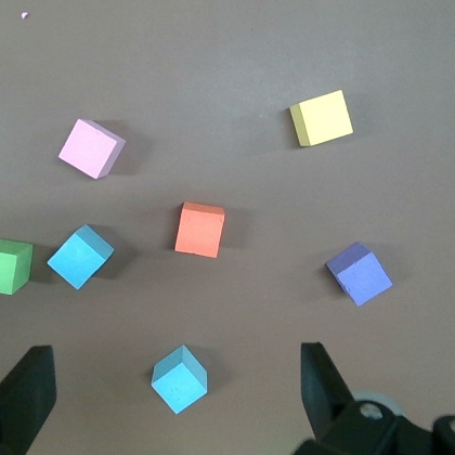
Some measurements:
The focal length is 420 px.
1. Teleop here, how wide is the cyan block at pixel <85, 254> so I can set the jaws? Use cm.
7.7 centimetres
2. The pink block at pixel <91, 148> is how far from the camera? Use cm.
56.1 centimetres
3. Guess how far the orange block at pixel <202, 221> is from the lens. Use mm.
576 millimetres
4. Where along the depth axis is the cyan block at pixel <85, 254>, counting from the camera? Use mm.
584 millimetres
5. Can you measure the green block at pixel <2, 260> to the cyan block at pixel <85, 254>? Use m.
0.116 metres
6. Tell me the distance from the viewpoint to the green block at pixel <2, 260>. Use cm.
58.3 centimetres
